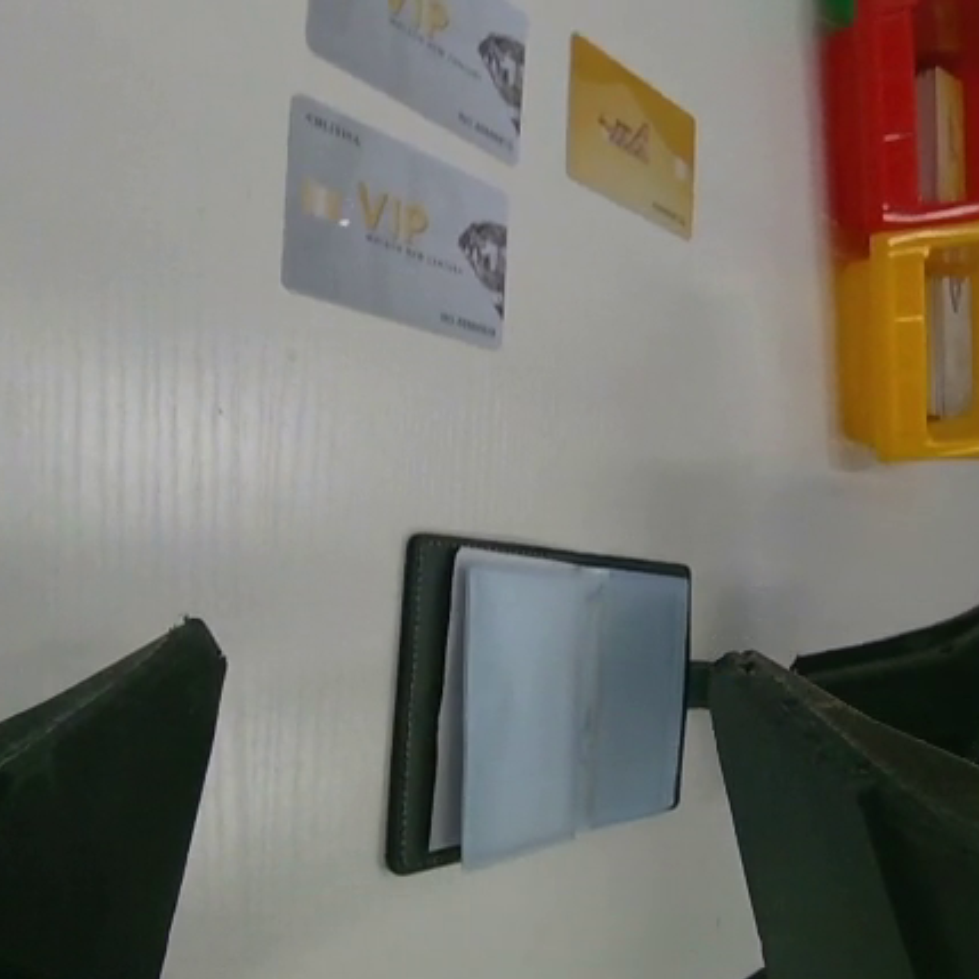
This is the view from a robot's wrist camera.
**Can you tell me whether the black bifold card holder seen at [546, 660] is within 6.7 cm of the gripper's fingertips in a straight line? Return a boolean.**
false

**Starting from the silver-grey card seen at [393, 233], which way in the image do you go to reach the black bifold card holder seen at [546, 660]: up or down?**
down

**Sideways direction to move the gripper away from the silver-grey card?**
right

